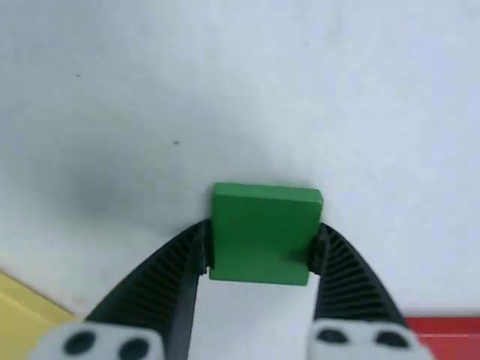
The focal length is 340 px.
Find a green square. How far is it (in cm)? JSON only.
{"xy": [266, 217], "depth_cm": 10.9}
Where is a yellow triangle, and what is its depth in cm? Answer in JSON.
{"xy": [19, 319], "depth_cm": 13.2}
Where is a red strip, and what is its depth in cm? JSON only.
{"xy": [443, 337], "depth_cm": 13.1}
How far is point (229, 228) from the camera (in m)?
0.111
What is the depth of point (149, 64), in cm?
9.7
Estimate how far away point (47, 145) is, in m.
0.108
